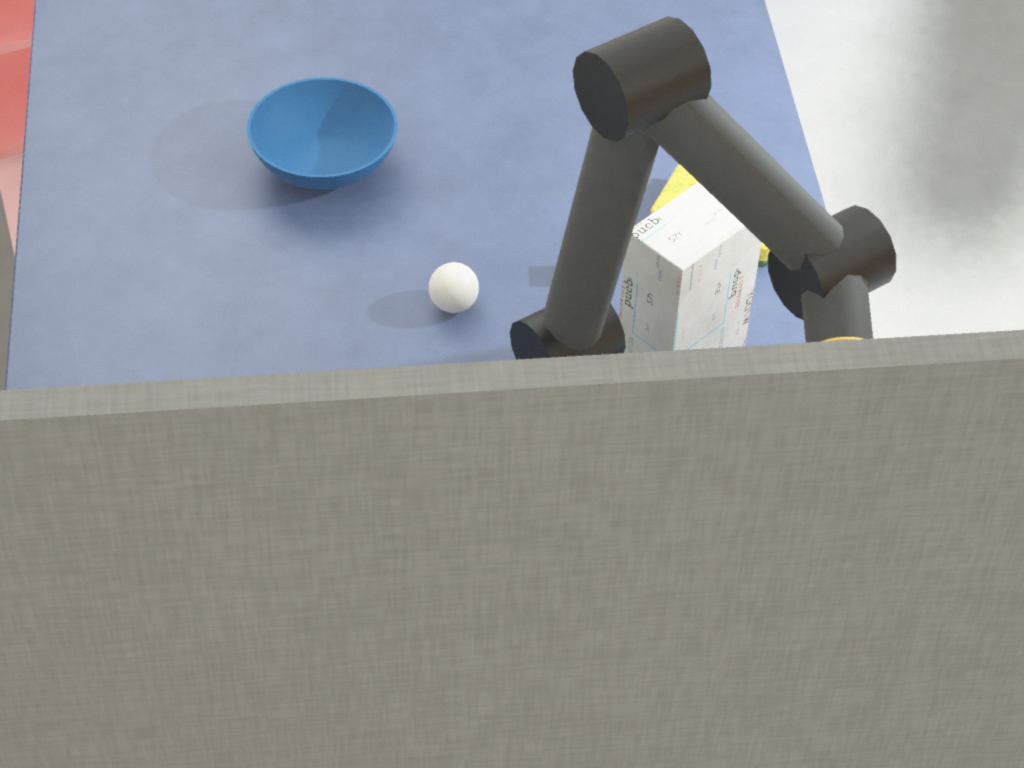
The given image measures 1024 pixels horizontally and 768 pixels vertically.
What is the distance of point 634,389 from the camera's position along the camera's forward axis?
1.060 m

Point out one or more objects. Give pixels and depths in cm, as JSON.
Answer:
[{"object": "bowl", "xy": [322, 132], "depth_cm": 192.8}]

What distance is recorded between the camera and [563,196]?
6.187ft

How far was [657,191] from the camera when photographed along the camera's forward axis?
189.3 centimetres

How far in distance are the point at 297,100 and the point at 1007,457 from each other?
964mm

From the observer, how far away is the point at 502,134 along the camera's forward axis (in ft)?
6.364

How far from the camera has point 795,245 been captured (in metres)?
1.413

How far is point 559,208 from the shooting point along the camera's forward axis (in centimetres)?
187.5

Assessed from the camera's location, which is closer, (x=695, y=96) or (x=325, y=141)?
(x=695, y=96)

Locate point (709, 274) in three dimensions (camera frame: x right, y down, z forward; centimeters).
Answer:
(15.5, -8.6, 163.1)

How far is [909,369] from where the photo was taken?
3.513 feet

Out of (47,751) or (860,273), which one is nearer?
(47,751)

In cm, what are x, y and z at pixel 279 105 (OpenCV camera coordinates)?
(-21.4, -25.6, 191.2)

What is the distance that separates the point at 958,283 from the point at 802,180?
33.63 inches

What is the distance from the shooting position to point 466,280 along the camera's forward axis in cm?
175.8

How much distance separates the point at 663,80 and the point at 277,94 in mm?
674

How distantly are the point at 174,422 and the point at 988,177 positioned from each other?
78.62 inches

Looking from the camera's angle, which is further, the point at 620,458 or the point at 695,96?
the point at 695,96
